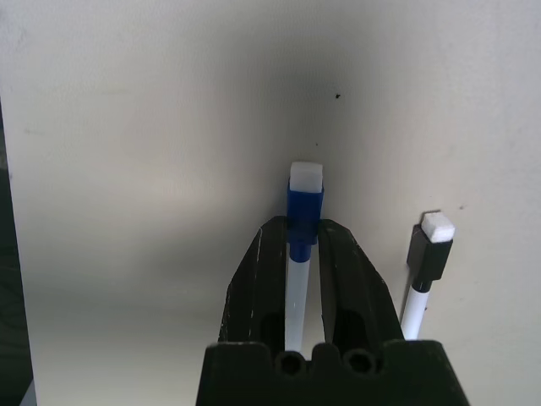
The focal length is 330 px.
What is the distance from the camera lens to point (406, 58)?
0.318 ft

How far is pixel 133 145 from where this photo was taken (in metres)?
0.103

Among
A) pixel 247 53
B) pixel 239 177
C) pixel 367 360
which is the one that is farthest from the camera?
pixel 239 177

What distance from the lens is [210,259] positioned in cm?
13.3

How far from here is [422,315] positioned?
16.0 centimetres

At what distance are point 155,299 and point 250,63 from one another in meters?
0.103

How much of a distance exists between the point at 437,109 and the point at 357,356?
8.3cm

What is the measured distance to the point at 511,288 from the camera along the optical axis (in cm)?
16.3

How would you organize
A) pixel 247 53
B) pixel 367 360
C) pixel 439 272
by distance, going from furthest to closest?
pixel 439 272
pixel 247 53
pixel 367 360

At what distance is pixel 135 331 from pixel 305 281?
8.3 centimetres

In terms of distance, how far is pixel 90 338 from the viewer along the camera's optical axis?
0.503ft

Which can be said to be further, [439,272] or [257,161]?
[439,272]

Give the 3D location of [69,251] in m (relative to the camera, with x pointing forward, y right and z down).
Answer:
(0.124, -0.073, 0.019)

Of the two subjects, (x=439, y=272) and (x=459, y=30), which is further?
(x=439, y=272)

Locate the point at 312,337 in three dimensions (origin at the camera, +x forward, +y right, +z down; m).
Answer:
(0.164, 0.023, 0.066)

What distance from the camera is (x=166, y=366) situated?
172mm

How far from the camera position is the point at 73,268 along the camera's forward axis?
129 millimetres

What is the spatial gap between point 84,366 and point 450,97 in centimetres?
19.6

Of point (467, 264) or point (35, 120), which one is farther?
point (467, 264)

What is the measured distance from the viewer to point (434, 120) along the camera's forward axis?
0.109 metres

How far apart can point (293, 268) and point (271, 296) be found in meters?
0.049

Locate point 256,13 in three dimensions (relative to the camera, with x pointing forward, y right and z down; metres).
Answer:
(0.087, -0.002, -0.049)

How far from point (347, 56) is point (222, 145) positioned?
1.79 inches
